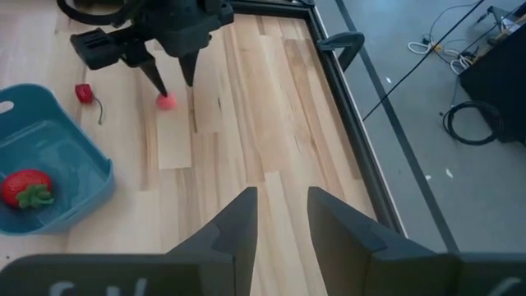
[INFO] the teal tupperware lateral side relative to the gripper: left
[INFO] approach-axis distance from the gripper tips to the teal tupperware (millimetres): 186
